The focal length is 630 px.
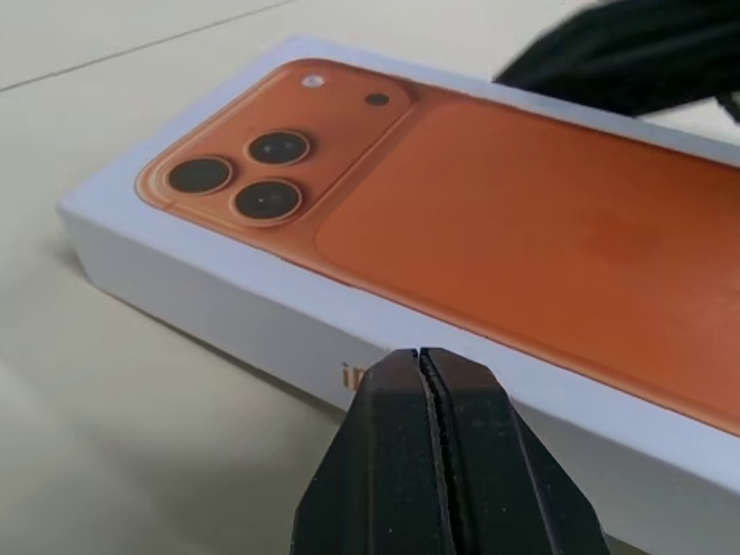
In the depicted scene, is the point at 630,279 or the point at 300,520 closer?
the point at 300,520

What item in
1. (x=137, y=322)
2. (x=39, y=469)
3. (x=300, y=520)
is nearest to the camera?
(x=300, y=520)

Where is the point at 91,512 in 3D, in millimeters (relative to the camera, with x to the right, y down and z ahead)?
(-49, 41, 107)

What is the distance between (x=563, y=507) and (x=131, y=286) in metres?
0.110

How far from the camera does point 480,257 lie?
0.126 meters

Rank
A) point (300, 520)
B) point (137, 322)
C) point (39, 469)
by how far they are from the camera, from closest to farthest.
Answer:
point (300, 520)
point (39, 469)
point (137, 322)

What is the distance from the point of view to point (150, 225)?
133 millimetres

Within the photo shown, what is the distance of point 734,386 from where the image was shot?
10.3 centimetres

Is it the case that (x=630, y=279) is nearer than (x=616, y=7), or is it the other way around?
(x=630, y=279)

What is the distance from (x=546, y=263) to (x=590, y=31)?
79mm

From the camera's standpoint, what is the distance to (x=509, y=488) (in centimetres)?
6.3

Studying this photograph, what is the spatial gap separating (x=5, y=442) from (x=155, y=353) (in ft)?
0.118

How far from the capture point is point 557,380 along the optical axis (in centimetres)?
10.4

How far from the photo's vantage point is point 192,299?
0.434ft

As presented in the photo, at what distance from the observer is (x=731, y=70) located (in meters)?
0.165

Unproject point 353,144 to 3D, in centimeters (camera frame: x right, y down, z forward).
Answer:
(-0.4, -3.2, 15.5)

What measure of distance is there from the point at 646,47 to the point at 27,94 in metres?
0.210

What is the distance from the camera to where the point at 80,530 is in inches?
4.09

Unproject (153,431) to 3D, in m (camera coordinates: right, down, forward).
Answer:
(-0.043, 0.031, 0.124)

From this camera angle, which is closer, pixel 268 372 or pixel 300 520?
pixel 300 520

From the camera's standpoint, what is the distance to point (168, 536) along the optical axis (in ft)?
0.347

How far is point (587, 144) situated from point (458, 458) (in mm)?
113

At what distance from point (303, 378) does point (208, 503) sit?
1.21 inches
